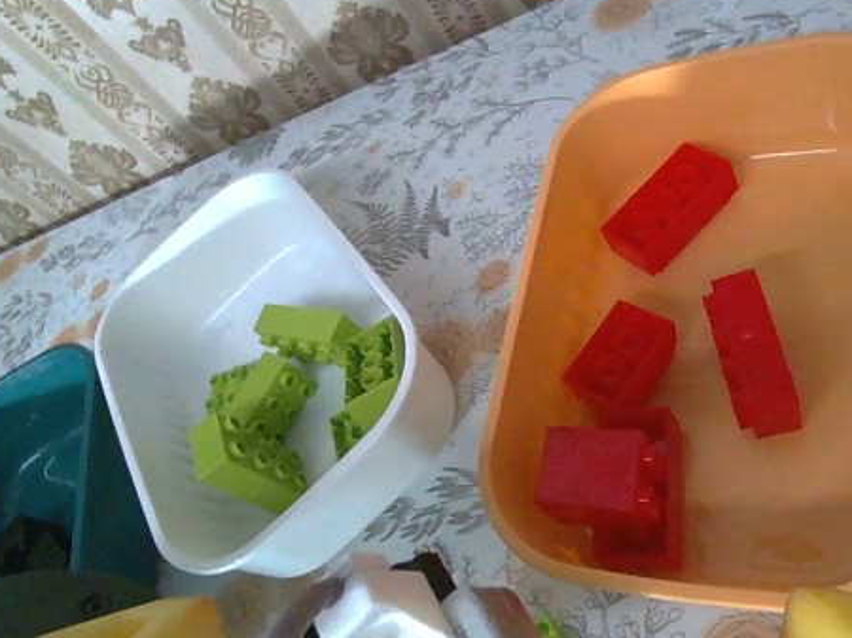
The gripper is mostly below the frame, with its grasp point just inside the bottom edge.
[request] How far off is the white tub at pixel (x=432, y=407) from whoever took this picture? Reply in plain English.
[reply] The white tub at pixel (x=432, y=407) sits about 354 mm away.
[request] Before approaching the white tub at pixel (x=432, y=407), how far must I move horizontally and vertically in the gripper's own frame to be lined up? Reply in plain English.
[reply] To line the gripper up with the white tub at pixel (x=432, y=407) in its own frame, it should move 29 mm left and 103 mm down.
